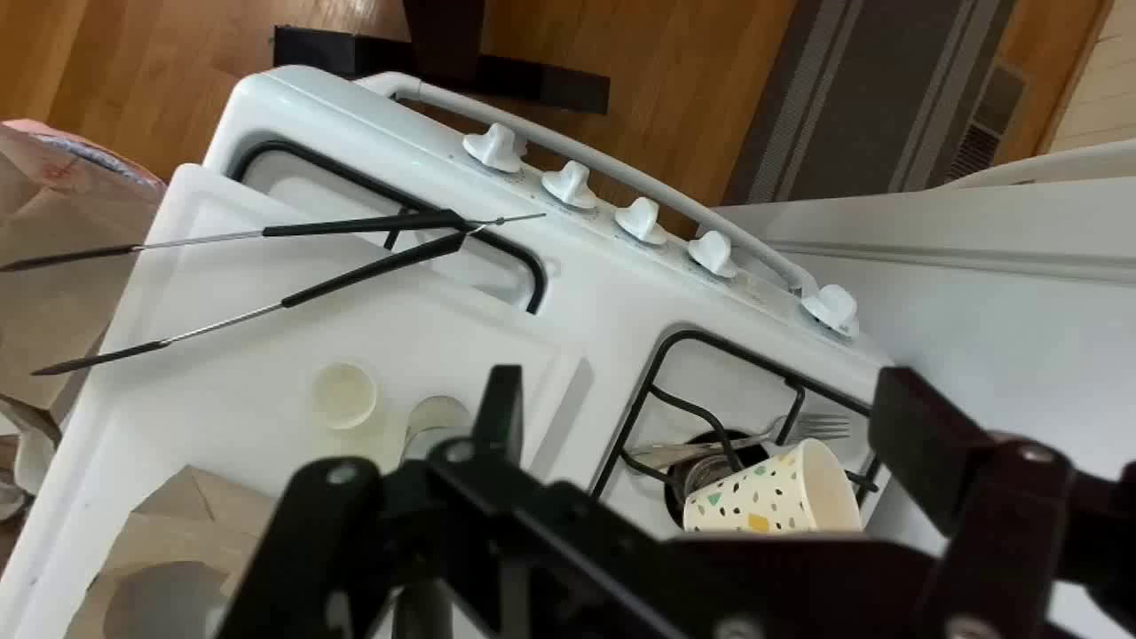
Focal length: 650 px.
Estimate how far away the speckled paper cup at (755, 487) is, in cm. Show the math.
Real size ≈ 11.2 cm
Edges: (698, 489), (850, 484)
Size in pixels = sqrt((850 - 698)^2 + (489 - 484)^2) = 152 px
Depth = focal length * real size / size in pixels = 650 * 11.2 / 152 = 47.9 cm
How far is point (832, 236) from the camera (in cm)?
90.4
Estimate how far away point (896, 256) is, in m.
0.757
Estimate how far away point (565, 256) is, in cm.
50.6
